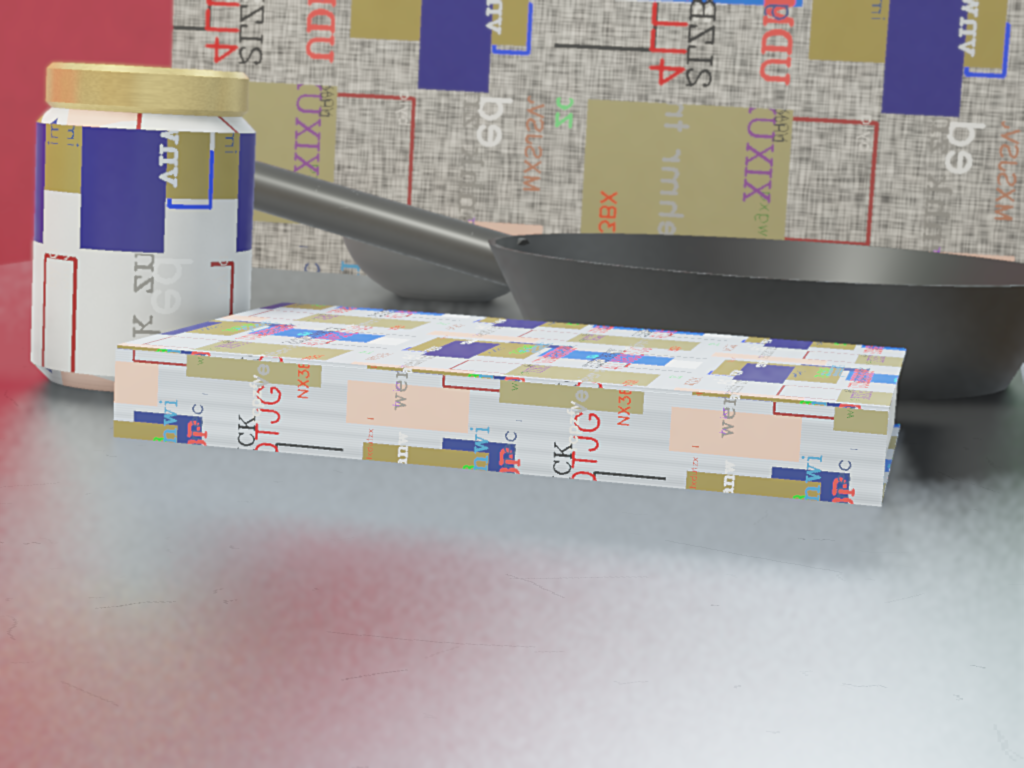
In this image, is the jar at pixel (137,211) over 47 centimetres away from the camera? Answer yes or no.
Yes
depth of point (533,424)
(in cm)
57.6 centimetres
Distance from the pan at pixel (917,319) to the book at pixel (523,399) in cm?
22.8 centimetres
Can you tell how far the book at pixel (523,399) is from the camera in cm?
57.5 centimetres
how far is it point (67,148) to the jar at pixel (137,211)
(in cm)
3.2 centimetres
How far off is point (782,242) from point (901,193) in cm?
34.0 centimetres
